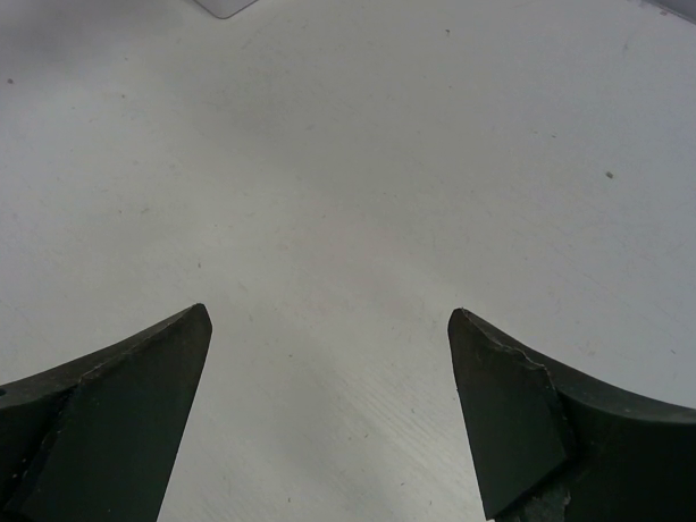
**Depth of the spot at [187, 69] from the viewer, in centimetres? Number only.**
40.9

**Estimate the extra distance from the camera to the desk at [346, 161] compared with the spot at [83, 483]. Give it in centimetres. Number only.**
28.8

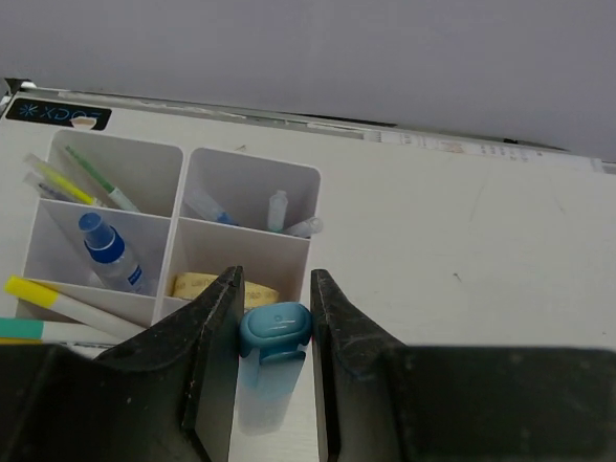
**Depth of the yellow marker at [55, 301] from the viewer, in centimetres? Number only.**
27.0

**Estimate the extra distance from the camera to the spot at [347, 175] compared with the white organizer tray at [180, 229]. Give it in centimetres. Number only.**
18.2

